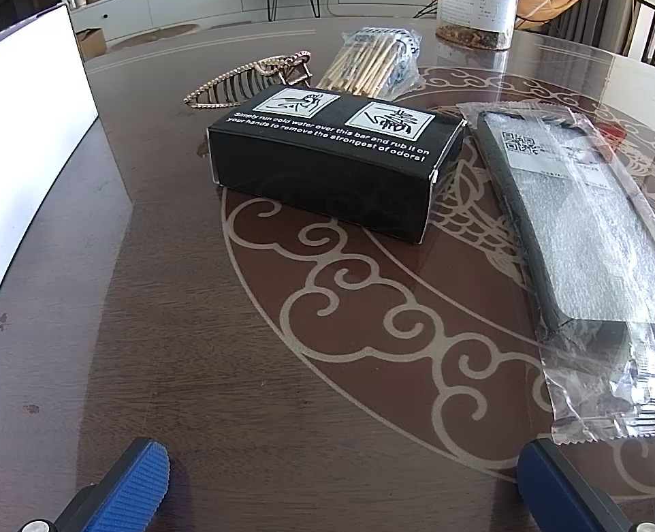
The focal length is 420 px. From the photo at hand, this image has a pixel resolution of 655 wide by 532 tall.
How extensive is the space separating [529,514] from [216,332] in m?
0.114

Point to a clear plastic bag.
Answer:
(588, 232)

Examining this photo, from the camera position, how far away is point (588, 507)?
0.211 feet

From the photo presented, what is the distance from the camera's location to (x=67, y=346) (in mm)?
134

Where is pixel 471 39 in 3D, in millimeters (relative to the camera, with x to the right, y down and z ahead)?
(142, -235, 365)

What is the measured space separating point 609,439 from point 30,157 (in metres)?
0.295

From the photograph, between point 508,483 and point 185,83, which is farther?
point 185,83

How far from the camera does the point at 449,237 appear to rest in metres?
0.167

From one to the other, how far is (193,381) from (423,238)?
103 millimetres

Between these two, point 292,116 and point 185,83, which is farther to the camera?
point 185,83

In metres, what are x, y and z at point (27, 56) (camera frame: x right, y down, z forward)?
(-0.170, -0.128, 0.173)

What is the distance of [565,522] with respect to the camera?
69mm

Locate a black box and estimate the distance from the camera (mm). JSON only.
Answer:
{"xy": [336, 161], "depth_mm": 151}

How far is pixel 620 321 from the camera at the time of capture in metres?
0.125

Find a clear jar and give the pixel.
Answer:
[479,1]

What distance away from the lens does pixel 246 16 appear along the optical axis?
2289 mm

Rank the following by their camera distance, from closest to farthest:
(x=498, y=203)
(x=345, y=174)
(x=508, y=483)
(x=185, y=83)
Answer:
(x=508, y=483) → (x=345, y=174) → (x=498, y=203) → (x=185, y=83)

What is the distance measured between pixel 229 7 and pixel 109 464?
2.788m

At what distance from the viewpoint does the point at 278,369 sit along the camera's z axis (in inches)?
4.99

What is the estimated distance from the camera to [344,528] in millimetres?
93
